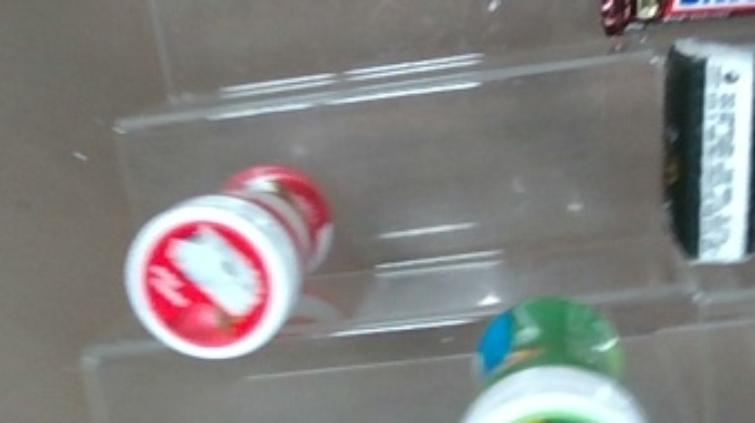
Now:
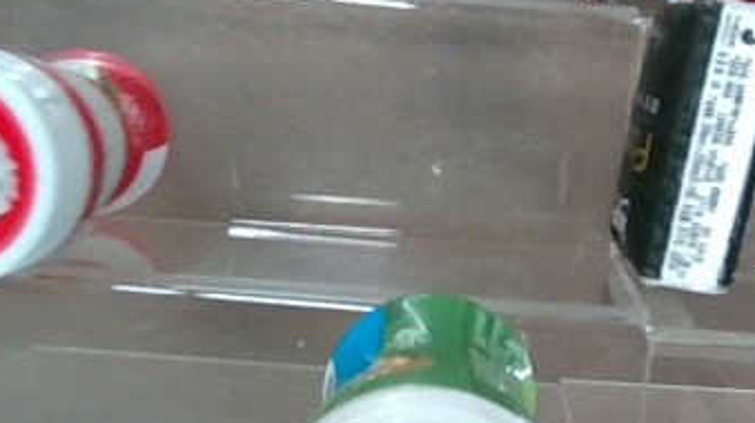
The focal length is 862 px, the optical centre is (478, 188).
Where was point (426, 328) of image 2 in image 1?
[536, 326]
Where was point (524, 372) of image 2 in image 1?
[608, 345]
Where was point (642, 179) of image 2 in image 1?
[675, 188]
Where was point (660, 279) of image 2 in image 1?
[698, 259]
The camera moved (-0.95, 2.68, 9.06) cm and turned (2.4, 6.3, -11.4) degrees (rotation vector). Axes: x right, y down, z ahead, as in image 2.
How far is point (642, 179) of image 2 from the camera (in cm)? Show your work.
In image 1: (675, 188)
Lens distortion: small
Corrected for the turn = (675, 188) rotated by (-2.4, -6.3, 11.4) degrees = (571, 253)
Parallax in y = 253 − 179 = 74 px
Pixels from centre = 253 − 188 = 65 px
Depth = (focal length × move down − pixels from centre × move ahead) ÷ parallax = (862 × 2.68 − 65 × 9.06) ÷ 74 = (2310.16 − 588.9) ÷ 74 = 1721.26 ÷ 74 = 23.3 cm
